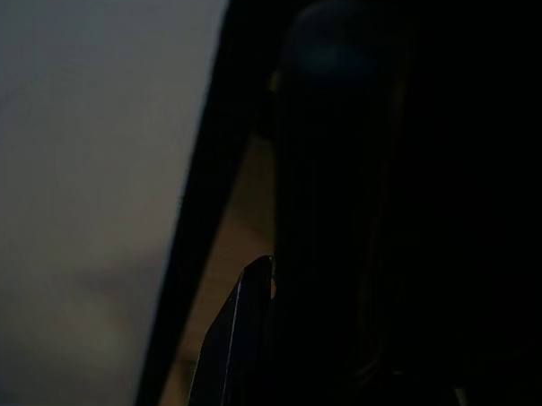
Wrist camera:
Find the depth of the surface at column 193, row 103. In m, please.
0.23
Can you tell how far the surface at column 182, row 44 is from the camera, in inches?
8
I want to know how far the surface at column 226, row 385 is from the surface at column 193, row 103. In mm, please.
200
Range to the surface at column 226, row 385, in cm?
6
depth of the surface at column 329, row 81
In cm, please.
6
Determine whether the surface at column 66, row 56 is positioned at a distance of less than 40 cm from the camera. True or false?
True
